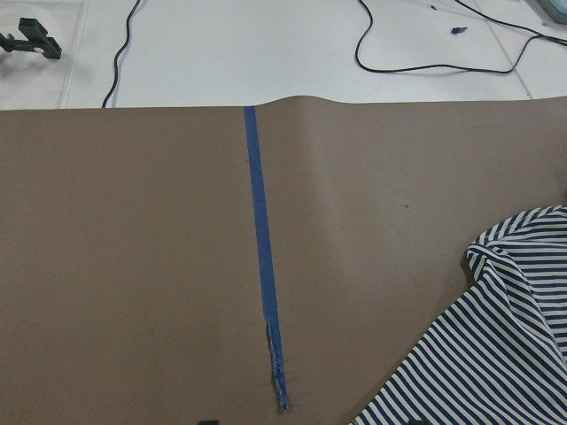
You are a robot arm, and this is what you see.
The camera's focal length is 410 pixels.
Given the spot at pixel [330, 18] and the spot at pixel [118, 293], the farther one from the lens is the spot at pixel [330, 18].
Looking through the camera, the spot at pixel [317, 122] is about 37.6 cm away.
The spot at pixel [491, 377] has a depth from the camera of 27.5 cm.
